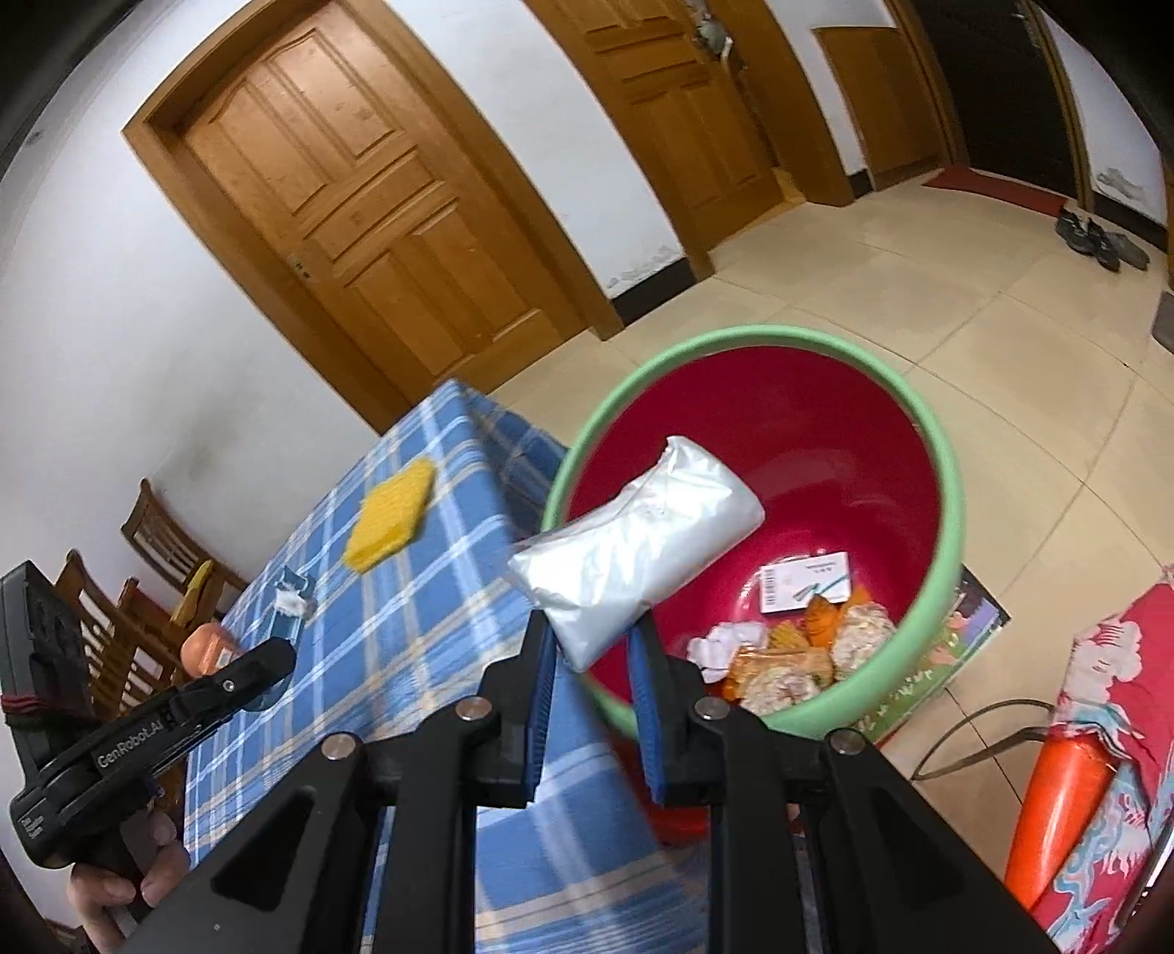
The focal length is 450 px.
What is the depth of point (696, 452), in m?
0.118
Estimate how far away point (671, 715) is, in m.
0.077
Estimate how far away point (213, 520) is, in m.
1.462
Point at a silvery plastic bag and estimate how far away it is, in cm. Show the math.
Location: (596, 571)
Edges: (546, 613), (724, 465)
Size in pixels = √((724 - 546)² + (613 - 465)²) = 231 px
Physical size ≈ 5.9 cm
Distance from the camera = focal length · physical size / size in pixels = 450 · 5.9 / 231 = 11.5 cm
